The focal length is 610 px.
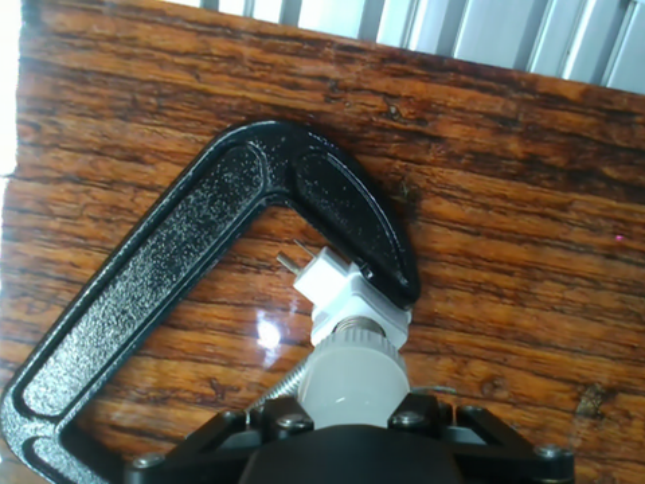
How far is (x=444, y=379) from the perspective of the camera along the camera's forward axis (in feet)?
1.228

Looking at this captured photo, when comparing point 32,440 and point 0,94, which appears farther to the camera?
point 32,440

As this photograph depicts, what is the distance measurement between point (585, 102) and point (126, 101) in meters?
0.239

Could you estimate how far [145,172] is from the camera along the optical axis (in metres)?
0.343

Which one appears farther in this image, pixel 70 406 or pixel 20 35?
pixel 70 406

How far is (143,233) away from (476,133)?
0.622 ft

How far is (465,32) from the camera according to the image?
0.299 meters

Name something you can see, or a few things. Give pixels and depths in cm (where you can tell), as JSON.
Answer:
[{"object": "wooden table", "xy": [574, 202], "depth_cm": 32.4}, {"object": "black C-clamp", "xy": [184, 256], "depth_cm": 34.6}, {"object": "light bulb", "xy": [352, 381]}, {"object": "small white socket block", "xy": [331, 281], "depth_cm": 33.7}]

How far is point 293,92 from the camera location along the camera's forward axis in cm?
31.8

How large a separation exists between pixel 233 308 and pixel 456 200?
14.7cm

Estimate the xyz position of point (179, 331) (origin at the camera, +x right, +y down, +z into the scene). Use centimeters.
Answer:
(-8.7, 5.5, 37.9)

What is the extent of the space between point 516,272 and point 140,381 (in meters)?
0.243

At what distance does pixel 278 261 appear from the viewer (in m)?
0.356

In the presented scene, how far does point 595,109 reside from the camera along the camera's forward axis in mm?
306

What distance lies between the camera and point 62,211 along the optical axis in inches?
14.05

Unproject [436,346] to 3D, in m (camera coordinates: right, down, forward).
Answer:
(0.069, 0.063, 0.366)

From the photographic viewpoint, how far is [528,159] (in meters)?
0.319
